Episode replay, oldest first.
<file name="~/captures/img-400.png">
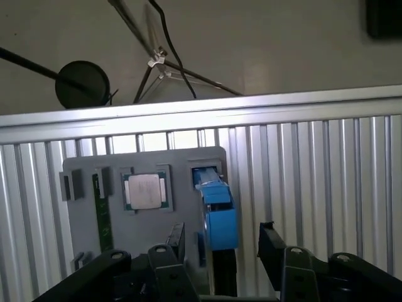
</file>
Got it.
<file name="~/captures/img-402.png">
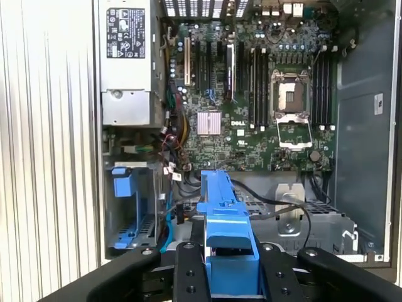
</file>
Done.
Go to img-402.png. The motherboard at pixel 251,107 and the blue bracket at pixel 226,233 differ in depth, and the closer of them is the blue bracket.
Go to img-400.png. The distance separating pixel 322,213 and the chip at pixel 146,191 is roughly 23 cm.
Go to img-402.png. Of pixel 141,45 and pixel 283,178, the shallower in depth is pixel 141,45.
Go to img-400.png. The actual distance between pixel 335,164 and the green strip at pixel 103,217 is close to 30 cm.
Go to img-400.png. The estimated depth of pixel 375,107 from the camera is 31 cm.
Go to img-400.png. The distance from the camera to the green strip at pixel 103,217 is 30 cm.
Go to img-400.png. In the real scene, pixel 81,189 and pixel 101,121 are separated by 9 cm, point to point.
